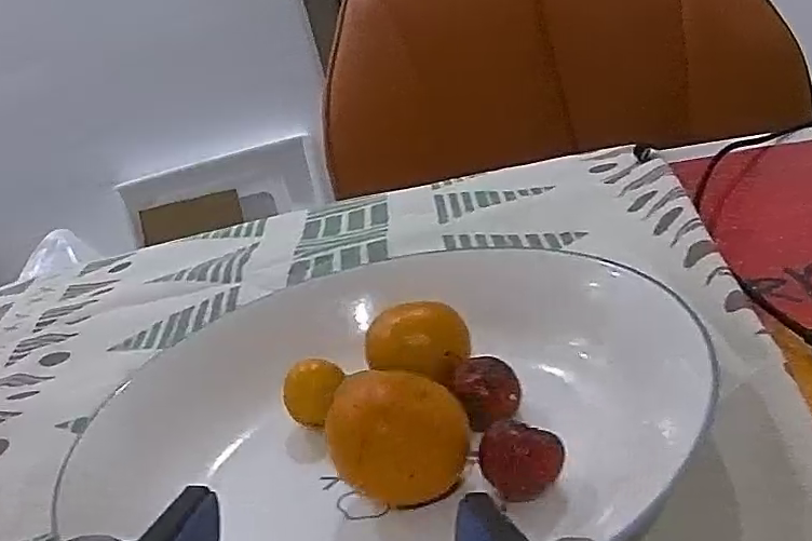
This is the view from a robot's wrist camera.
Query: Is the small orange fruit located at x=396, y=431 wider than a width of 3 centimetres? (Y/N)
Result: Y
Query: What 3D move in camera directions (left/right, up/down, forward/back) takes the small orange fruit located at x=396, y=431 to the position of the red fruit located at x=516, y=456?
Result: 3.4 centimetres right, then 0.6 centimetres down, then 1.0 centimetres back
